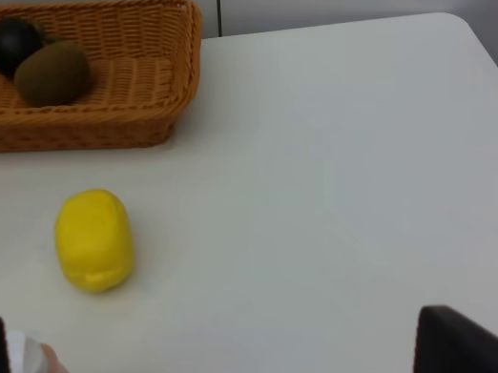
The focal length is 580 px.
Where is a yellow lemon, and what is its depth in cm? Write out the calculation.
Location: (93, 242)
Endpoints: (85, 192), (102, 290)
Span in the image = √((102 − 85)² + (290 − 192)²) = 99 px
Real span ≈ 7.5 cm
Distance = focal length × real span / span in the image = 580 × 7.5 / 99 = 43.9 cm
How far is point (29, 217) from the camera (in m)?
0.50
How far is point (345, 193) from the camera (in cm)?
49.2
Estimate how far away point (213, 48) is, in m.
0.65
